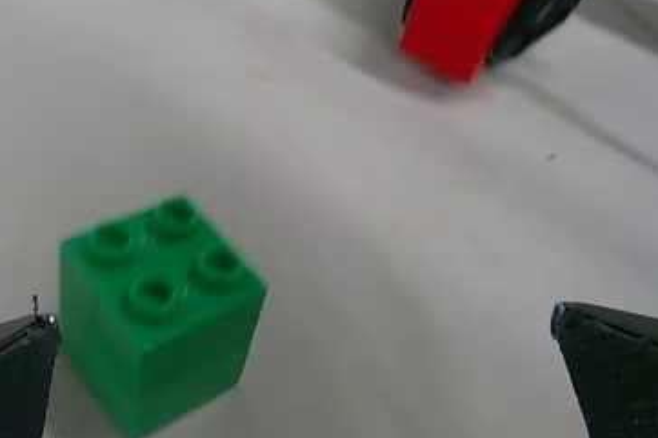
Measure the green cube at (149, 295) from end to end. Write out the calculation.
Real size ≈ 4.4 cm
Opposite edges: (107, 222), (209, 400)
Apparent size = √((209 - 107)² + (400 - 222)²) = 205 px
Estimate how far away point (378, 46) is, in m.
0.280
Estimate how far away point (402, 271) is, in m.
0.204
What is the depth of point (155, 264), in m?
0.143
